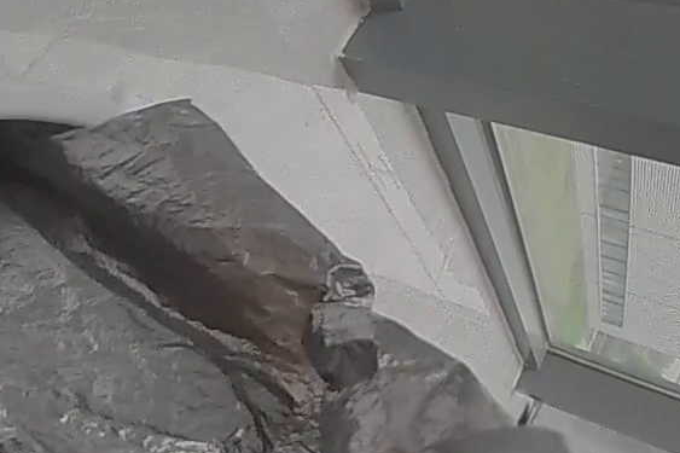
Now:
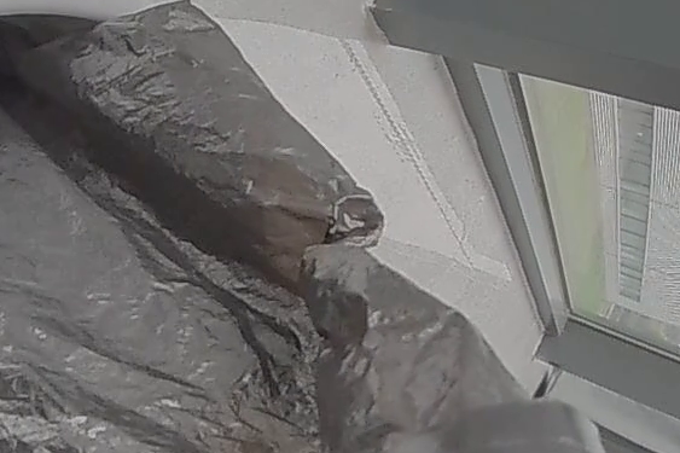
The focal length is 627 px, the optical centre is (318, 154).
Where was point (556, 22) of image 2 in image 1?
[521, 72]
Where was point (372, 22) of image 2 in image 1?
[342, 71]
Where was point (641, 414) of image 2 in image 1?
[624, 445]
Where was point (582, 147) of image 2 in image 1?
[560, 178]
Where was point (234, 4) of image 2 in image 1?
[205, 57]
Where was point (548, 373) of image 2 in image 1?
[530, 406]
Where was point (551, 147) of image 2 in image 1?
[525, 183]
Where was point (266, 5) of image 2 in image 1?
[235, 59]
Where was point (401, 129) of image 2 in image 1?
[373, 174]
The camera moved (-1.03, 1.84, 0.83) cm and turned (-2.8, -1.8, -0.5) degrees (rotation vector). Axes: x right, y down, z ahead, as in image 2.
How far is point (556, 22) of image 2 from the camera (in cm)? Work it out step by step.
Same point in image 1: (521, 72)
Lens distortion: too large to triangulate
Estimated depth ≈ 55.6 cm
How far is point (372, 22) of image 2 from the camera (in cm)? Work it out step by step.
Same point in image 1: (342, 71)
Lens distortion: small
Corrected for the turn = (342, 71) rotated by (2.8, 1.8, 0.5) degrees = (363, 40)
Parallax in y = 40 − 22 = 18 px
Pixels from centre = 40 − 154 = -114 px
Depth = (focal length × move down − pixels from centre × move ahead) / parallax = (627 × 1.84 − (-114) × 0.83) / 18 = (1153.68 − (-94.62)) / 18 = 1248.3 / 18 = 69.3 cm
